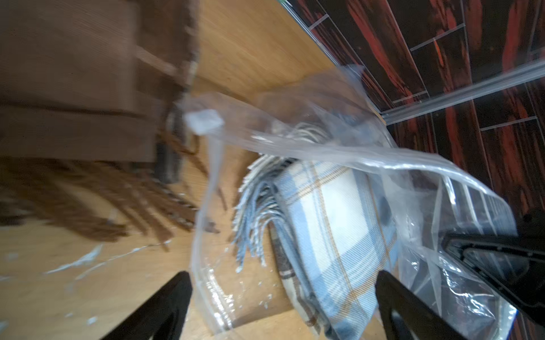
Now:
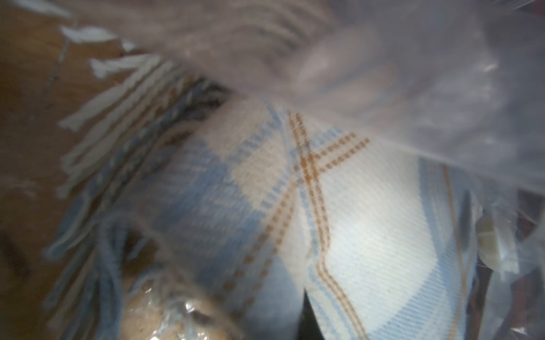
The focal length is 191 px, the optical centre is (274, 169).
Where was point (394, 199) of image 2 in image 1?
[339, 192]
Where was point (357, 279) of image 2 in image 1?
[327, 221]
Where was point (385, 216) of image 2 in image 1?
[336, 198]
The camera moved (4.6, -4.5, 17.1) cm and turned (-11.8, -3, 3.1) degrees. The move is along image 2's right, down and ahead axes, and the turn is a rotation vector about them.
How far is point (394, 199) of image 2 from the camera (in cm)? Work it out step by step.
In image 1: (339, 192)
Lens distortion: small
Without the rotation = (339, 192) rotated by (11.8, 3, -3.1) degrees = (350, 149)
Shift in y = 149 - 199 = -50 px
Pixels from centre = 149 - 169 = -20 px
Depth = (focal length · move down - pixels from centre · move ahead) / shift = (191 · (-4.5) - (-20) · 17.1) / (-50) = (-859.5 - (-342)) / (-50) = -517.5 / (-50) = 10.3 cm
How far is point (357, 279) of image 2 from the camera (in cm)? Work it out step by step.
In image 1: (327, 221)
Lens distortion: small, but non-square pixels can throw off triangulation
Depth ≈ 9.8 cm
